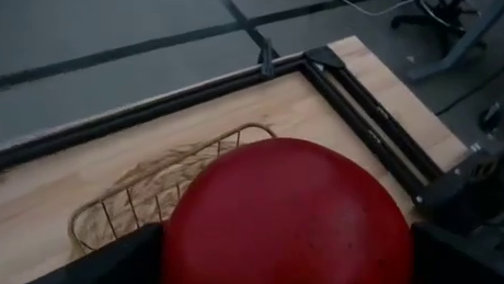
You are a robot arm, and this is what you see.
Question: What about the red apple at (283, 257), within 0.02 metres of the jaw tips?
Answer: no

